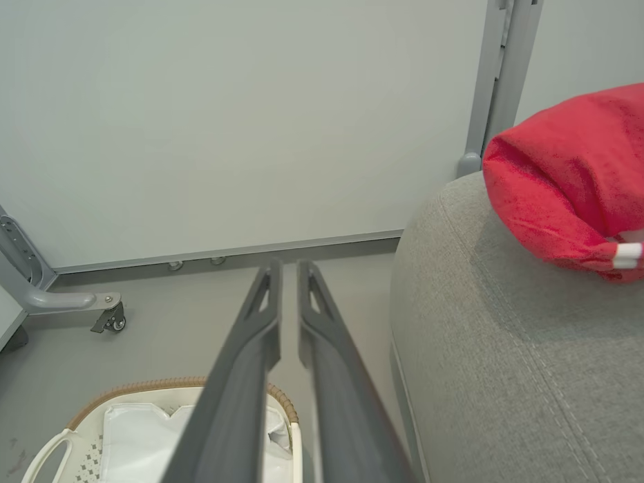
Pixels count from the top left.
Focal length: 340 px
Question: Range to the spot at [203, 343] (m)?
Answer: It's about 0.656m away.

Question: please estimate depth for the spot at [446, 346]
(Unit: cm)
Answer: It's 30.2cm away.

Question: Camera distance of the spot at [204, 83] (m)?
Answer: 0.551m or so.

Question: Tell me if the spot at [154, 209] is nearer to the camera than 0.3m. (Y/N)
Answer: N

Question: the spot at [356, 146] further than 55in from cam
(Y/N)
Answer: N

